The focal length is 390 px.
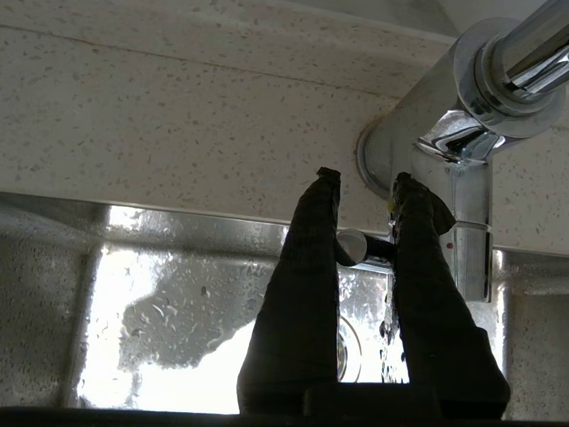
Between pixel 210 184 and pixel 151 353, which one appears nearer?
pixel 210 184

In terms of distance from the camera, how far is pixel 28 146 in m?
0.227

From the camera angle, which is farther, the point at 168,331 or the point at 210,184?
the point at 168,331

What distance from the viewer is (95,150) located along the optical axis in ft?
0.753

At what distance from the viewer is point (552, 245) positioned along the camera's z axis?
247 mm

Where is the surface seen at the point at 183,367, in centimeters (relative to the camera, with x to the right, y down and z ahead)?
(-10.2, 16.0, 40.7)

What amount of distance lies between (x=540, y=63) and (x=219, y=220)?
185 millimetres

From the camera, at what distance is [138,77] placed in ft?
0.770

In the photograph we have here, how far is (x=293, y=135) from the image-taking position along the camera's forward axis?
23.8cm

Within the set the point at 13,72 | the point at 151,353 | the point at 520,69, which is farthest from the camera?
the point at 151,353

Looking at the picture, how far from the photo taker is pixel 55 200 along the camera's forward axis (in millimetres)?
232

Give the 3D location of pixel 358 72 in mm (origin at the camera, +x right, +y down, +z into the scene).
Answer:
(44, -81, 223)

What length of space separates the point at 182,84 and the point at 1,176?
0.359 feet

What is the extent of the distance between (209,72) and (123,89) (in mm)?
50

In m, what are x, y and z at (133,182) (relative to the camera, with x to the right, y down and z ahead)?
(-0.085, -0.017, 0.229)

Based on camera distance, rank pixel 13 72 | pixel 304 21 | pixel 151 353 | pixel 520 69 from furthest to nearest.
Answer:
pixel 151 353 → pixel 13 72 → pixel 304 21 → pixel 520 69

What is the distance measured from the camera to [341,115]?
24.0cm

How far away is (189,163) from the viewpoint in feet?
0.763

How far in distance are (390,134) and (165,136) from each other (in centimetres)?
12.9

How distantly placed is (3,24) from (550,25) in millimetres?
266

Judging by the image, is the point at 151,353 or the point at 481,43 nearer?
the point at 481,43

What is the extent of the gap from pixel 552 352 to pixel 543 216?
0.747 feet

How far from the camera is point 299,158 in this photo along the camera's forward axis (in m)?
0.237
